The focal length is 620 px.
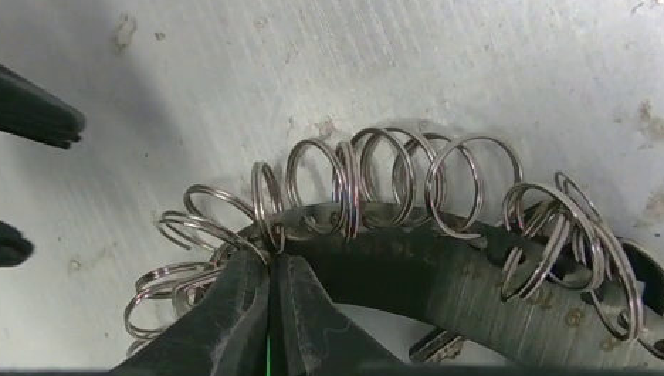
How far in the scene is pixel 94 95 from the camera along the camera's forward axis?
0.555ft

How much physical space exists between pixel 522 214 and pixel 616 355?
3.3 cm

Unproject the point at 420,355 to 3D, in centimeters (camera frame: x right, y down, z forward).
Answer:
(2.1, 4.0, 15.0)

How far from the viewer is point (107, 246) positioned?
178mm

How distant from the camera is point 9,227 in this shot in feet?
0.393

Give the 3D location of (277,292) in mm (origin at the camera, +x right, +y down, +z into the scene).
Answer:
(-11, 21, 124)

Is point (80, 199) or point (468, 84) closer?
point (468, 84)

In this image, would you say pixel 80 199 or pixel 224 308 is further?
pixel 80 199

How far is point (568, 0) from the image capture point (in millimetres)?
126

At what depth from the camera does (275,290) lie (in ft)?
0.417

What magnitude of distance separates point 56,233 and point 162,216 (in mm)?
42

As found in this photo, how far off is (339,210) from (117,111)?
0.231ft

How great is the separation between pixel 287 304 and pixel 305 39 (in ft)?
0.220

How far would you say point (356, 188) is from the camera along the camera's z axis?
14.4 centimetres

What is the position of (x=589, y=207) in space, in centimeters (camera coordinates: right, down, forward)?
(5.2, 0.4, 13.0)

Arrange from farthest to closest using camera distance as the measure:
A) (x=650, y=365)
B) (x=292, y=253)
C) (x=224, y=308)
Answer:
(x=292, y=253) → (x=650, y=365) → (x=224, y=308)

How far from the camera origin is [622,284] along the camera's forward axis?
0.127m

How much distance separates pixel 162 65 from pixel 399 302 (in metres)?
0.086

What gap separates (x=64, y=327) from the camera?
19.0cm

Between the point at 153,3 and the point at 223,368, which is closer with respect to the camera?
the point at 223,368

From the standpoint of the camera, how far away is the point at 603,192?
0.429 feet

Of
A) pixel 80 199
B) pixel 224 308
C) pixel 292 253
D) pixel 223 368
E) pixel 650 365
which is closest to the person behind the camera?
pixel 223 368

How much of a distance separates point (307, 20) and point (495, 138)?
51 millimetres
